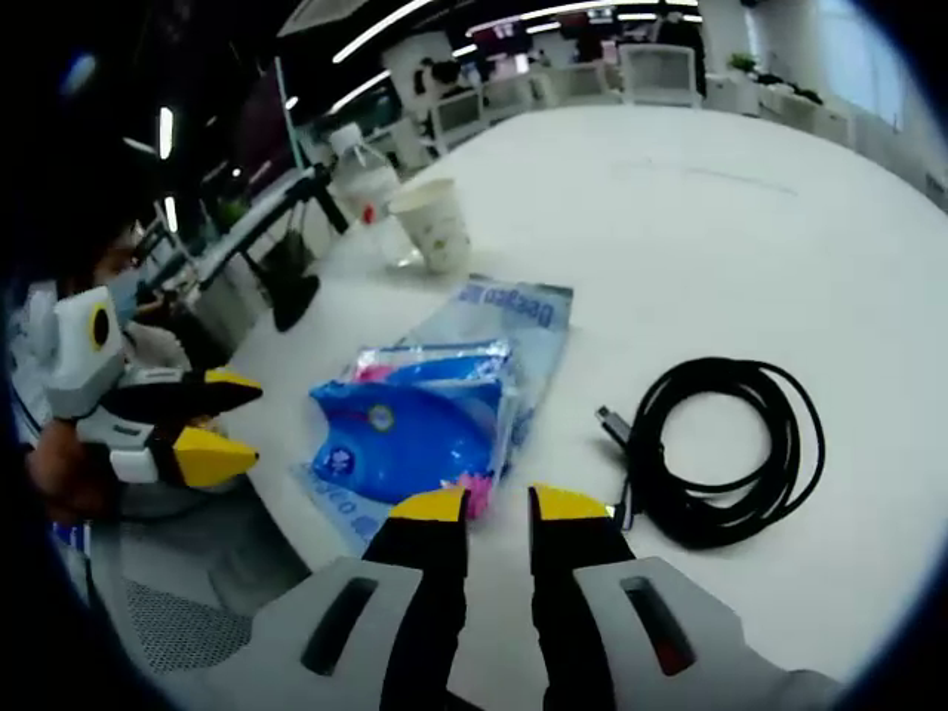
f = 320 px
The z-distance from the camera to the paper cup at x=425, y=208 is 249 millimeters.
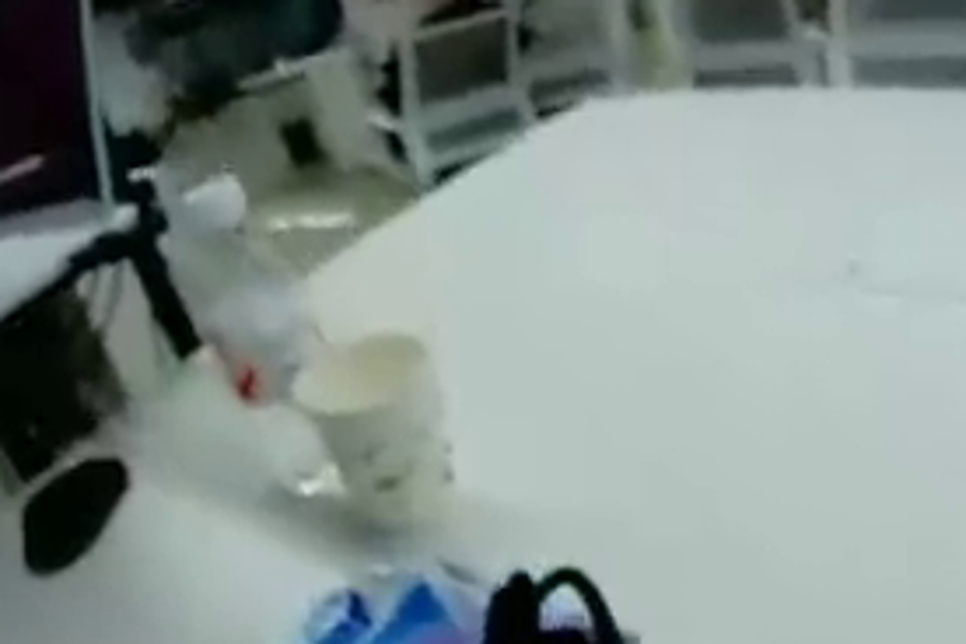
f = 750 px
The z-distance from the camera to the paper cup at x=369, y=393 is 349 millimeters.
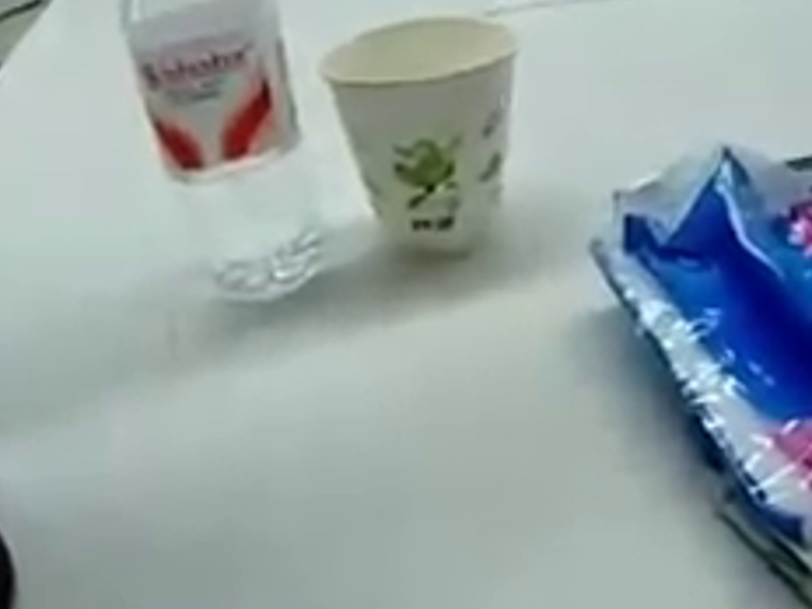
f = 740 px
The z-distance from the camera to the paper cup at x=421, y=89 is 241 millimeters.
